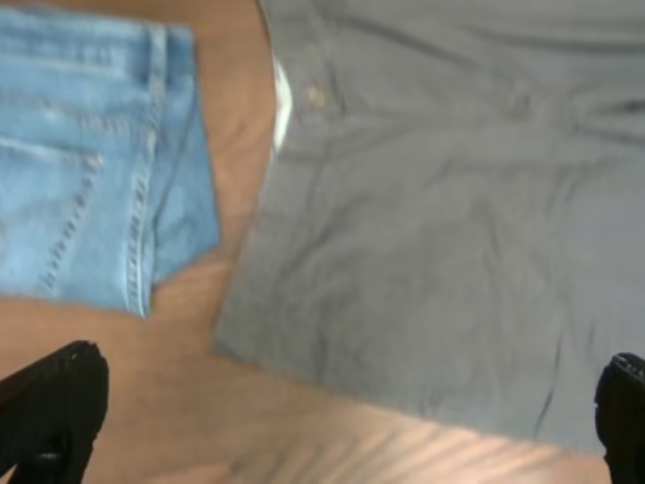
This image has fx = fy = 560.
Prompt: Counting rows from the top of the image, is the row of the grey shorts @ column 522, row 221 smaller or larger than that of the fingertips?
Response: The row number is smaller for the grey shorts @ column 522, row 221.

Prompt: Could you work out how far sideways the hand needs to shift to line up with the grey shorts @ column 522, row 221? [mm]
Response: For the grey shorts @ column 522, row 221: 147 mm to the right.

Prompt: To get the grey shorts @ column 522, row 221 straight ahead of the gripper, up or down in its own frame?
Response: In the gripper's own frame, the vertical direction toward the grey shorts @ column 522, row 221 is down.

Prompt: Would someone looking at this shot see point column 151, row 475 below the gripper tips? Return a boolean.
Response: True.

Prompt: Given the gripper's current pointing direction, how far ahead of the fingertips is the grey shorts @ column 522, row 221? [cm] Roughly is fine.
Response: Roughly 36 cm ahead of the tips.

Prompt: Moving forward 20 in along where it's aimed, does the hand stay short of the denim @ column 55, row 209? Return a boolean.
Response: false

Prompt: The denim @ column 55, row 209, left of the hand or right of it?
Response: Left.

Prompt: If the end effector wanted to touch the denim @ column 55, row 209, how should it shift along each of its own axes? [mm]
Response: The fingertips will meet the denim @ column 55, row 209 after a gripper-frame move of 245 mm to the left, 149 mm down and 321 mm forward.

